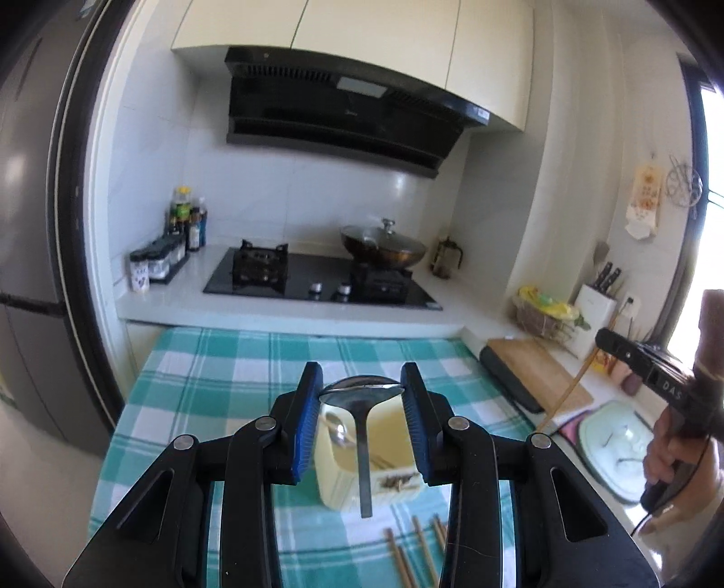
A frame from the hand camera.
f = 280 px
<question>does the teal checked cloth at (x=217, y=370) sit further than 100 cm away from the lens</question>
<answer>No</answer>
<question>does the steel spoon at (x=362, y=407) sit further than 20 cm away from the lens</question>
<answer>No</answer>
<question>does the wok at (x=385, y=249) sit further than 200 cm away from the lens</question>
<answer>No</answer>
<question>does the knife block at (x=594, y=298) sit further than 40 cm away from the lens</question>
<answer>Yes</answer>
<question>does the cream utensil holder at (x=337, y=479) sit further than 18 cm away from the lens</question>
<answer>Yes</answer>
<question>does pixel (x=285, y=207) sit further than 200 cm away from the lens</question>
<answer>No</answer>
